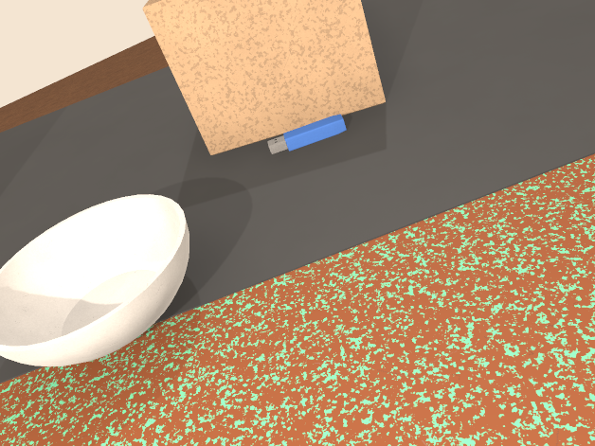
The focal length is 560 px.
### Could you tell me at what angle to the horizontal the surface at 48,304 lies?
45°

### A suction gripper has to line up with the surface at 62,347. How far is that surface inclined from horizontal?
79°

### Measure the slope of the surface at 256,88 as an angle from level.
90°

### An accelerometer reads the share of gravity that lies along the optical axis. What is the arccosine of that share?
56°

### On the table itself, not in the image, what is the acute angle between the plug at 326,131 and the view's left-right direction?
8°

